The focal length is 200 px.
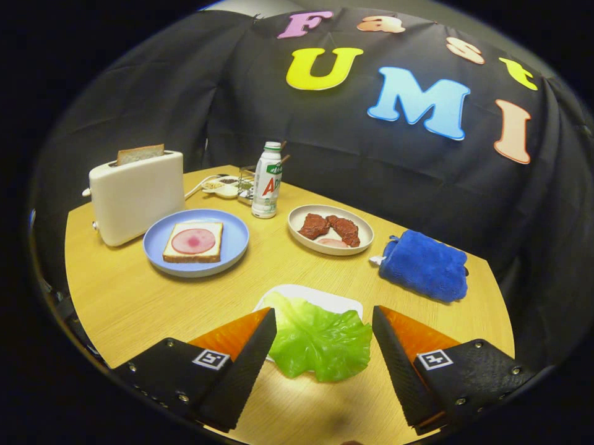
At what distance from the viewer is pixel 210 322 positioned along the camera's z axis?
0.211m

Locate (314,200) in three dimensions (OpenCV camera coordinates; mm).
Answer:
(58, -84, 660)

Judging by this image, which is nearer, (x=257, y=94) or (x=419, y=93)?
(x=419, y=93)

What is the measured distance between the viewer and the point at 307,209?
52.1 cm

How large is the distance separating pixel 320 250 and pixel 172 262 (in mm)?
281

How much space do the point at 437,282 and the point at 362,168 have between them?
19.85 inches

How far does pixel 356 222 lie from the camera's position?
501 millimetres

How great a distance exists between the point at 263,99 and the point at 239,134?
0.236 m

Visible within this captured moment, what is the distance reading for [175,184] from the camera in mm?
394

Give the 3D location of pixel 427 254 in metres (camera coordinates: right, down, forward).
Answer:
(0.234, 0.067, 0.301)

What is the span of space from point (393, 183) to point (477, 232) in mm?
385

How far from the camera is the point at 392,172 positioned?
59.5 cm

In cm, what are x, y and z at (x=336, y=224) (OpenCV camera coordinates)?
(9.7, 0.4, 48.1)

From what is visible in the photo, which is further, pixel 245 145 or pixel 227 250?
pixel 245 145

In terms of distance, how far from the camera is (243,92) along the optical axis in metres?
0.763

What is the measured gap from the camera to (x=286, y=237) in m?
0.433

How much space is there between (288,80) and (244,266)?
32.84 inches

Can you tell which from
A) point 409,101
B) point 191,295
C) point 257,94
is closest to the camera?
point 191,295

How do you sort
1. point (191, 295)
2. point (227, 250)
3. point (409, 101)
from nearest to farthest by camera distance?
point (191, 295), point (227, 250), point (409, 101)

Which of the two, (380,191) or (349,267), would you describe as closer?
(349,267)

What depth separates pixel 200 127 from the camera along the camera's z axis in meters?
0.922

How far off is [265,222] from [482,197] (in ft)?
2.267

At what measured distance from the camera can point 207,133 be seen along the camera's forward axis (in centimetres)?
99.2
